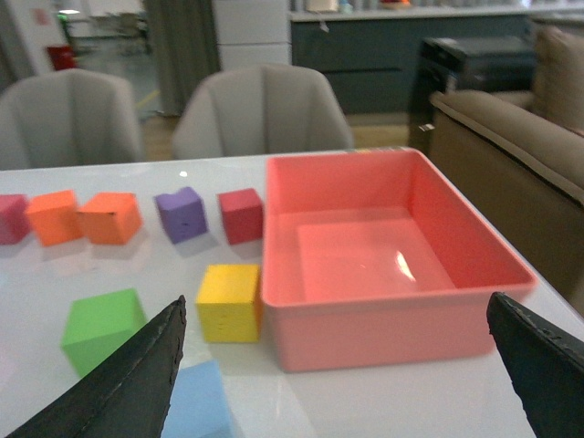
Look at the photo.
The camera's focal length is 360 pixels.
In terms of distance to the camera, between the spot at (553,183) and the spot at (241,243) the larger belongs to the spot at (553,183).
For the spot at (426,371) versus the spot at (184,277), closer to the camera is the spot at (426,371).
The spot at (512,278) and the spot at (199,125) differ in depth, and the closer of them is the spot at (512,278).
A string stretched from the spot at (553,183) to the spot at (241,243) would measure 105.4 centimetres.
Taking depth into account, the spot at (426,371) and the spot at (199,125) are 82.6 centimetres apart.
